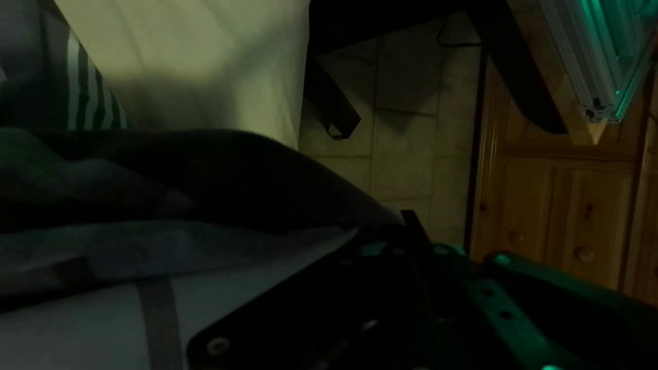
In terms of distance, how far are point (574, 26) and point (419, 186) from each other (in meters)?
1.02

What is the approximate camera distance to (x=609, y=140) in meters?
1.24

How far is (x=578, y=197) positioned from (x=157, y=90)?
1.44 meters

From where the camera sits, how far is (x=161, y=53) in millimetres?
263

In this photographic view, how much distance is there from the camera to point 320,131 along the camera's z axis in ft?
3.71

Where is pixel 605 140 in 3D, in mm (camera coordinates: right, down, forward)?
(906, -155, 1250)

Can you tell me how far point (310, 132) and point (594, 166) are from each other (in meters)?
0.97

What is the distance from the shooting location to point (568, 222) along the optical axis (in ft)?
4.41

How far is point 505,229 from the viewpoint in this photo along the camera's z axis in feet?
4.93

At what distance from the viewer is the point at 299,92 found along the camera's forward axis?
1.283 ft

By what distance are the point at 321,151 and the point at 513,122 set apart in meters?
0.80

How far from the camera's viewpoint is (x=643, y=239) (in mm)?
1198

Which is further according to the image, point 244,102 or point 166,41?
point 244,102

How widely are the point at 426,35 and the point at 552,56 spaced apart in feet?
3.10

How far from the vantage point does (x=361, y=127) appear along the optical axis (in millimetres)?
1216

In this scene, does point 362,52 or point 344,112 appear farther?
point 362,52

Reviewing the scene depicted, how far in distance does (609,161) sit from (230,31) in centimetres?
137.5

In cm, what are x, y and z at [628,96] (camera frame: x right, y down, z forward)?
(38.3, -11.7, 48.7)

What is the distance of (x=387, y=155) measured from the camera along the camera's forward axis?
1.30 m

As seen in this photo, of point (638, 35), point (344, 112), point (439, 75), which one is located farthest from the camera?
point (439, 75)

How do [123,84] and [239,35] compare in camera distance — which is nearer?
[123,84]

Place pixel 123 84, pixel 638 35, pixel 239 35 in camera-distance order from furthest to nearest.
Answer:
pixel 638 35 > pixel 239 35 > pixel 123 84

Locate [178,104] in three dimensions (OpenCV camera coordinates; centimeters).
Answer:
(-11.2, -6.0, 27.5)
